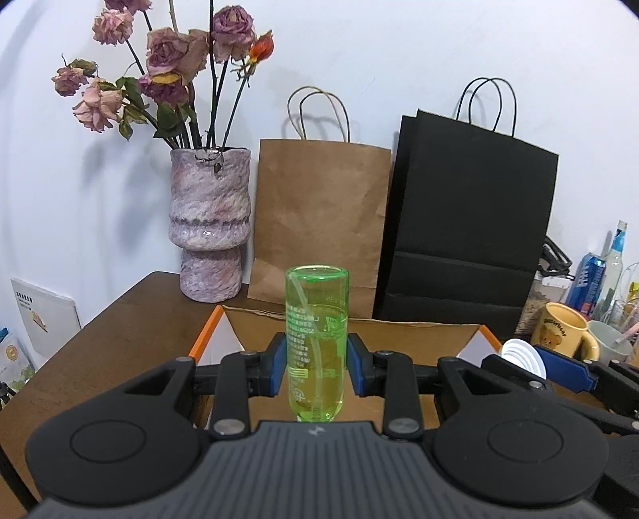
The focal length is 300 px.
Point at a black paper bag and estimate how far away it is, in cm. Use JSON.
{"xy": [478, 190], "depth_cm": 37.1}
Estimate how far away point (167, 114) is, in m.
0.35
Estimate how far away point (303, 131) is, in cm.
46.3
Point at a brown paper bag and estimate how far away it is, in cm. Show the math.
Position in the image: (320, 204)
Endpoints: (257, 192), (385, 208)
Span in the image = √((385 - 257)² + (208 - 192)²) = 129 px
Actual span ≈ 20.6 cm
Depth = focal length · actual span / span in the image = 300 · 20.6 / 129 = 47.9 cm
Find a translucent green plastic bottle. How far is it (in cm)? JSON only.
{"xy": [316, 289], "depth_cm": 13.7}
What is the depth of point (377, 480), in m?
0.04
